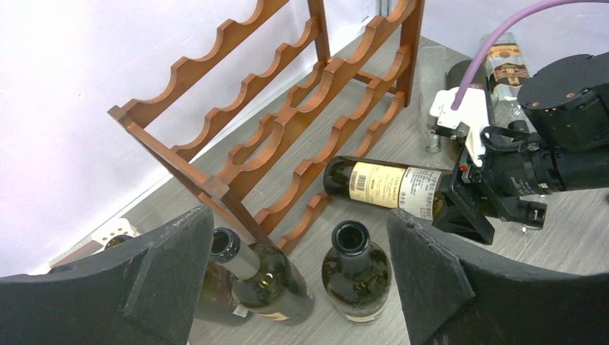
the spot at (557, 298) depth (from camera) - 49 millimeters.
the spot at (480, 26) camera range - 674 millimeters.
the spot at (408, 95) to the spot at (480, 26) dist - 242 millimeters.
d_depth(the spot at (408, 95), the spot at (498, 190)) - 310 millimeters.
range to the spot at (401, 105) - 643 millimeters.
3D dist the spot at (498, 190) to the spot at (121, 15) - 567 millimeters.
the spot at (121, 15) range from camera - 468 millimeters.
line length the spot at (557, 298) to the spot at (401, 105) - 637 millimeters.
